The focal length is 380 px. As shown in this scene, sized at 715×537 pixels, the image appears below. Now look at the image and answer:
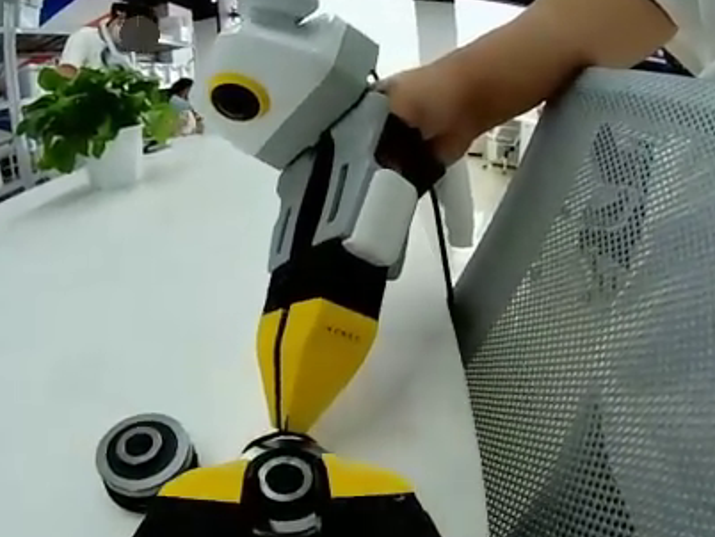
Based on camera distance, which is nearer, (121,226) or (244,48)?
(244,48)

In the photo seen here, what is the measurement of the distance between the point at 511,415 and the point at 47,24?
403.0cm

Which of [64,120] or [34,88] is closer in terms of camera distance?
[64,120]

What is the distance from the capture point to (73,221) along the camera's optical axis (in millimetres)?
472

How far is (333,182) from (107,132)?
689 millimetres

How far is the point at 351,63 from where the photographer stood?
13.5cm

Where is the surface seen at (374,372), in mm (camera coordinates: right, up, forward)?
(10, -55, 197)

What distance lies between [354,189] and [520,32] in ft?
0.596

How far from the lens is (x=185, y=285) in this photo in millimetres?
282

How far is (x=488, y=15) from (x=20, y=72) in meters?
5.889

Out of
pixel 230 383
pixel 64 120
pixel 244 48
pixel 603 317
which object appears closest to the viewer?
pixel 244 48

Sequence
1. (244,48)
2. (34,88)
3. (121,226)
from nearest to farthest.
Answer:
1. (244,48)
2. (121,226)
3. (34,88)

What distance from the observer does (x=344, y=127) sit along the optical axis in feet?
0.496

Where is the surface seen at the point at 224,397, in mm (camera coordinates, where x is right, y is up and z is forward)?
(-66, -66, 175)

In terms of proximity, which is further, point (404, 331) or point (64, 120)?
point (64, 120)

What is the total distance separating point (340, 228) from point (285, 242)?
0.047 meters

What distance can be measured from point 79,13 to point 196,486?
4306 mm

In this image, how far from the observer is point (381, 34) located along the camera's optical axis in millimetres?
4789

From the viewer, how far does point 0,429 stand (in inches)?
4.91

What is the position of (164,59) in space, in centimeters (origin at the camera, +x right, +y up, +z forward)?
(-215.7, 252.6, 352.8)

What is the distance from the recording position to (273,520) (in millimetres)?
105

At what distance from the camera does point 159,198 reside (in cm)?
54.5

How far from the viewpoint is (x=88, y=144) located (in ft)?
1.926
